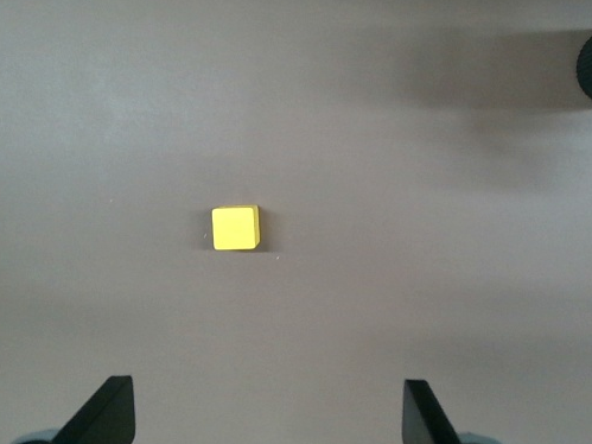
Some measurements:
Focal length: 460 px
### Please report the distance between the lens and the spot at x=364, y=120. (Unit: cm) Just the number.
57.6

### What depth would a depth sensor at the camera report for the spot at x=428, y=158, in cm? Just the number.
57.8

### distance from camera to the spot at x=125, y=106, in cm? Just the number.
58.7

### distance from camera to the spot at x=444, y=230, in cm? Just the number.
58.6

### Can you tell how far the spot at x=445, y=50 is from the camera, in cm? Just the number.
56.3

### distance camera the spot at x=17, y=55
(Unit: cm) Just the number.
58.6

